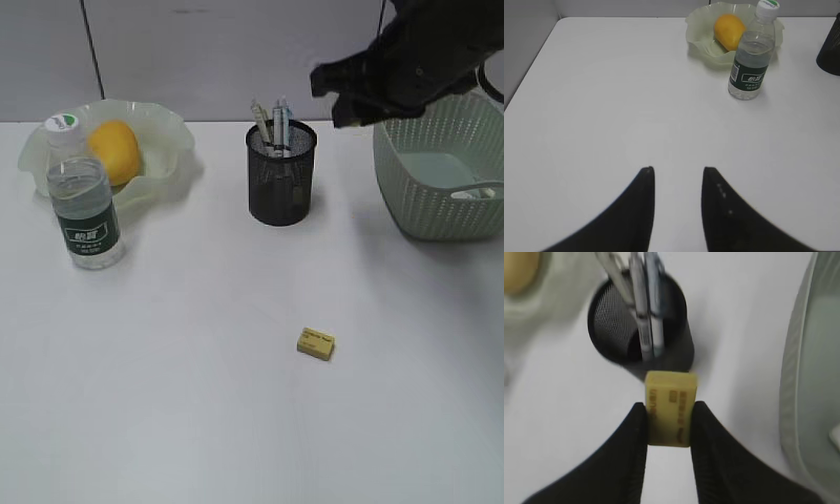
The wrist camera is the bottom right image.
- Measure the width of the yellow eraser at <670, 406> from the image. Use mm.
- Roughly 19 millimetres.
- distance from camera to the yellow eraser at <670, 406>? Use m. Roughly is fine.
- It's 0.10 metres away.
